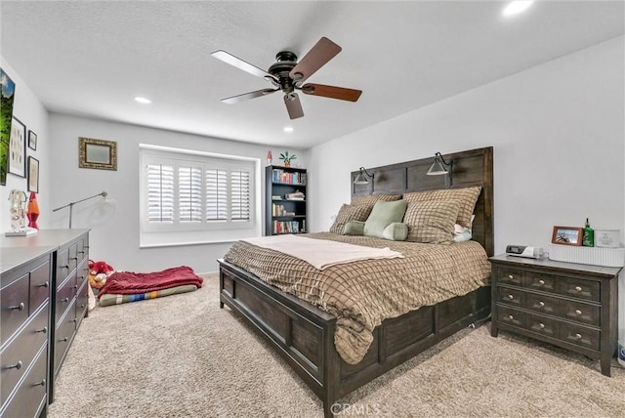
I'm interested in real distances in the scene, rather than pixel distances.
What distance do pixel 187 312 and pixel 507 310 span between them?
3.12 metres

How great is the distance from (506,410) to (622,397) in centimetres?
75

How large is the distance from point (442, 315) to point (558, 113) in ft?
6.62

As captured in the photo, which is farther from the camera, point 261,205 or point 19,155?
point 261,205

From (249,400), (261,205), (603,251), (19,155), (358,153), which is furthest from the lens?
(261,205)

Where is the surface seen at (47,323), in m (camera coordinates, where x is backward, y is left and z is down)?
(-1.39, 1.40, 0.60)

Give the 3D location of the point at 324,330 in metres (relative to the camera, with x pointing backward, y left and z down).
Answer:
(-1.43, -0.07, 0.66)

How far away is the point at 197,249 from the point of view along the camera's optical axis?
455 cm

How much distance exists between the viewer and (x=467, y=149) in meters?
2.93

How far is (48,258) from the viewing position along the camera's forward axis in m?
1.39

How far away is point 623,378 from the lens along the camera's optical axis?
1.73m

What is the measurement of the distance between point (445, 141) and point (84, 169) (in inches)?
189

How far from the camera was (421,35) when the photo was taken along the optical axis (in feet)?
6.48

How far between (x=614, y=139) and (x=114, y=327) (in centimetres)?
456

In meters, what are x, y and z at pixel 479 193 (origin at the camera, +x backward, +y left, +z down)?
(-2.77, -1.74, -0.16)

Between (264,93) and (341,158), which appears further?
(341,158)

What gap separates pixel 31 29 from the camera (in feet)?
6.14

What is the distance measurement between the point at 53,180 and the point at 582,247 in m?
5.78

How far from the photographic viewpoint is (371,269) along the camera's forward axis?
1674mm

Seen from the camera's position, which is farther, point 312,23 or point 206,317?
point 206,317

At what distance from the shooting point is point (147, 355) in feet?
6.73

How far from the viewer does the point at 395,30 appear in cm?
191

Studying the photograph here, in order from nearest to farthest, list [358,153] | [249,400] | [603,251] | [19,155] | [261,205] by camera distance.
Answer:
[249,400] → [603,251] → [19,155] → [358,153] → [261,205]
